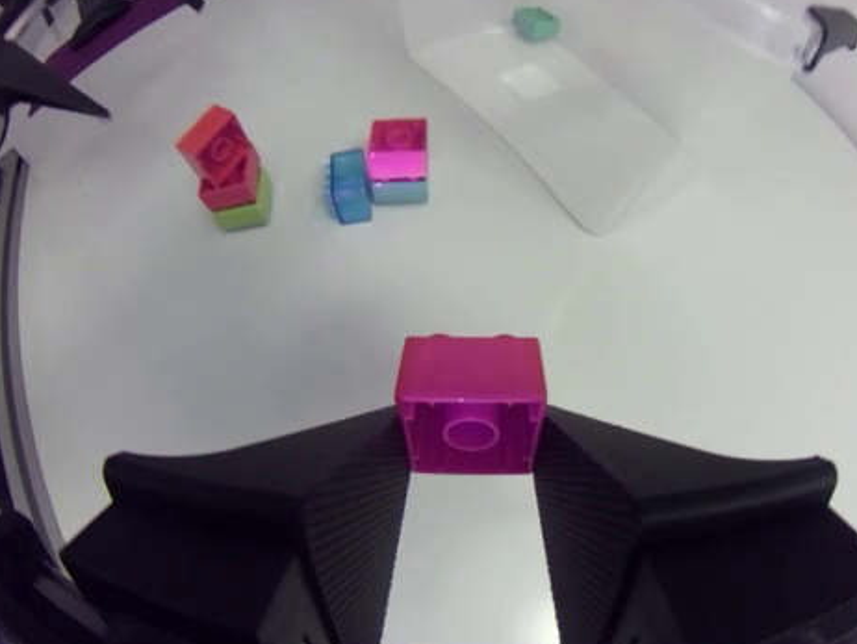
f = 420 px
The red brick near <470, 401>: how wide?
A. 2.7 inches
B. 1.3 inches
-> B
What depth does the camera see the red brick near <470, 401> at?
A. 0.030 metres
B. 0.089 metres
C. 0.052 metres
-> B
